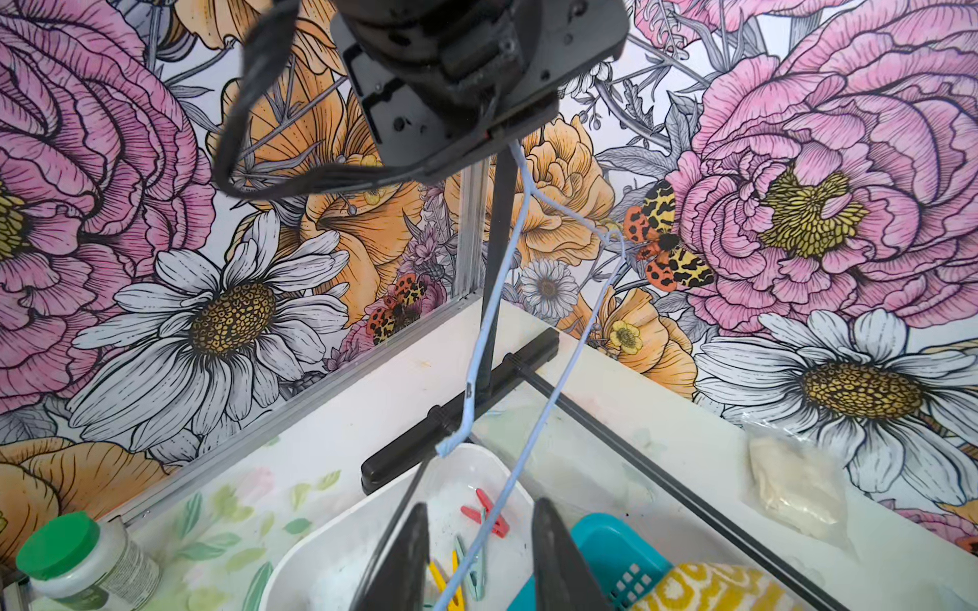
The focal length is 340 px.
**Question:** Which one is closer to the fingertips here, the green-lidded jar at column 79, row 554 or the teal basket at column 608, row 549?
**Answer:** The teal basket sits closer.

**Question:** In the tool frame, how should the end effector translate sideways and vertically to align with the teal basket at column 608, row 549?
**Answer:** You'd move 113 mm right and 219 mm down.

